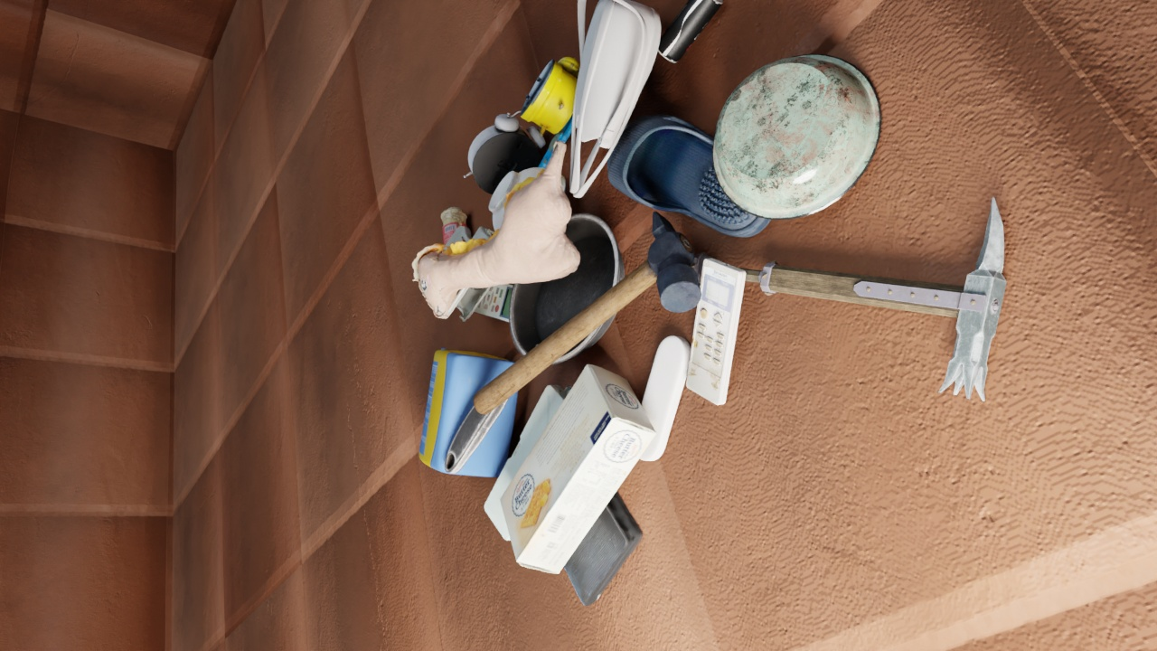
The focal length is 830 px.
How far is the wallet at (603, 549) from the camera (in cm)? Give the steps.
Opposite edges: (631, 513), (575, 591)
True span ≈ 10.7 cm
Span in the image = sqrt((631 - 575)^2 + (591 - 513)^2) = 96 px
Depth = focal length * true span / span in the image = 830 * 10.7 / 96 = 92.5 cm
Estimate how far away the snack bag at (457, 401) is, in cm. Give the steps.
Opposite edges: (478, 353), (461, 475)
True span ≈ 16.9 cm
Span in the image = sqrt((478 - 461)^2 + (475 - 353)^2) = 123 px
Depth = focal length * true span / span in the image = 830 * 16.9 / 123 = 114.0 cm
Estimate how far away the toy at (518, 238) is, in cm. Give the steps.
Opposite edges: (562, 144), (436, 317)
True span ≈ 26.2 cm
Span in the image = sqrt((562 - 436)^2 + (317 - 144)^2) = 214 px
Depth = focal length * true span / span in the image = 830 * 26.2 / 214 = 101.6 cm
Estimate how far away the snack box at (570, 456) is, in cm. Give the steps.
Opposite edges: (630, 388), (516, 561)
True span ≈ 22.6 cm
Span in the image = sqrt((630 - 516)^2 + (561 - 388)^2) = 207 px
Depth = focal length * true span / span in the image = 830 * 22.6 / 207 = 90.6 cm
